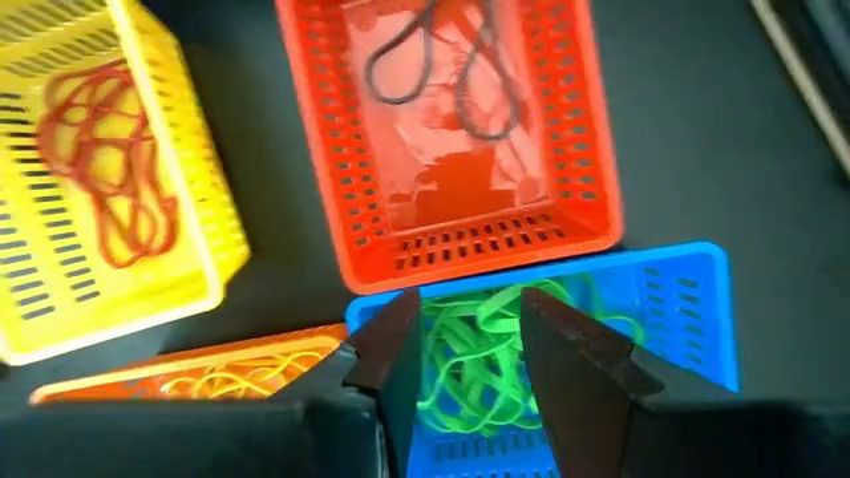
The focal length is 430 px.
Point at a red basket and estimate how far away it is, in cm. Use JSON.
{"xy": [453, 206], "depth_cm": 22.6}
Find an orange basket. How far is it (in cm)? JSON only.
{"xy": [253, 371], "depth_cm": 23.9}
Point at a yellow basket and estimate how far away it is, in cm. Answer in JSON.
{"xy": [75, 303], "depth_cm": 22.9}
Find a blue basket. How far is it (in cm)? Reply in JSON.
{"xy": [662, 284], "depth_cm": 20.4}
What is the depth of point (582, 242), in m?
0.170
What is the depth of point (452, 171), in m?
0.224
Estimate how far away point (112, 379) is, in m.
0.209
